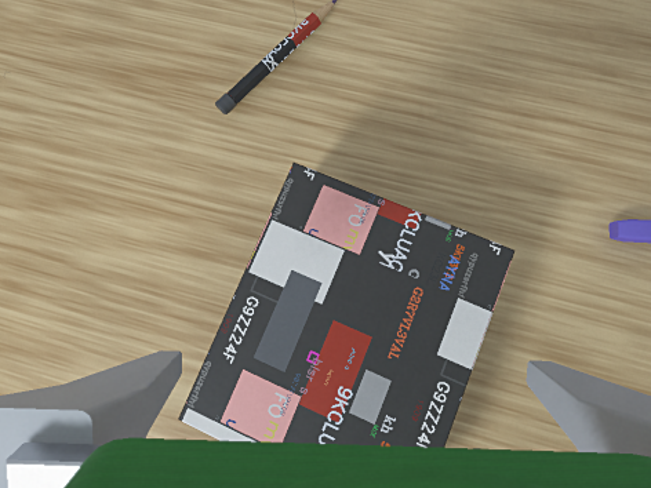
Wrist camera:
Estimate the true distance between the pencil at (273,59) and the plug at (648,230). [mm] 204
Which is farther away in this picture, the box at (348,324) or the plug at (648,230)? plug
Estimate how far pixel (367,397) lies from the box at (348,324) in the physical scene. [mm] 29
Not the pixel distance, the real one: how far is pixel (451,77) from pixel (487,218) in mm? 79
